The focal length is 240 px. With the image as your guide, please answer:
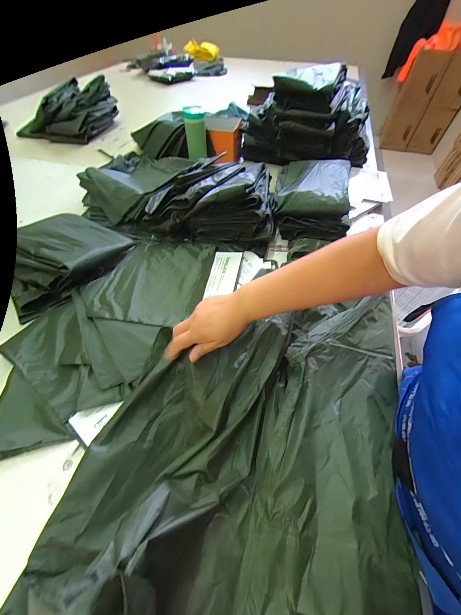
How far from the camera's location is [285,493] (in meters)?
0.312

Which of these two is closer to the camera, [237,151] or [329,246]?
[329,246]

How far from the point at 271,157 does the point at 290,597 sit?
114.6cm

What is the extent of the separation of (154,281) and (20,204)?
0.760m

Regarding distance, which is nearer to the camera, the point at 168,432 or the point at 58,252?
the point at 168,432

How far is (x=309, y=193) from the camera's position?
0.629m

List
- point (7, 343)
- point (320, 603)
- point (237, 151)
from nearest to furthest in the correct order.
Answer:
point (320, 603), point (7, 343), point (237, 151)

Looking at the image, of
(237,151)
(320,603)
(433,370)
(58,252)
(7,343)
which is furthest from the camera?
(237,151)

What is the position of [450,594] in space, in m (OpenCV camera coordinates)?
(0.244, 0.318, 0.268)

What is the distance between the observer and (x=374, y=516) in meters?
0.311

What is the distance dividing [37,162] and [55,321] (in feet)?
2.572

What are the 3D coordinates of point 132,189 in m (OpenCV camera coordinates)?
(-0.283, -0.338, 0.695)

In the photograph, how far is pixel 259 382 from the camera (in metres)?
0.380

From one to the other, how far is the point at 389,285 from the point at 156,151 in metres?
0.986

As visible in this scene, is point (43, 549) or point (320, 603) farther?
point (43, 549)

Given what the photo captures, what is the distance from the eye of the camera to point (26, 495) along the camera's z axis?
42.4 centimetres

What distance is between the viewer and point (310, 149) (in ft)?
2.902

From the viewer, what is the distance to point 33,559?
282mm

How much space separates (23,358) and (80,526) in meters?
0.312

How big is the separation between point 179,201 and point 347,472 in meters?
0.604

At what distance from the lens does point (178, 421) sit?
399 mm

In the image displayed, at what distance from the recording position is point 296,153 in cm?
89.5

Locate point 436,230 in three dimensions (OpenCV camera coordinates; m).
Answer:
(0.200, -0.074, 0.234)
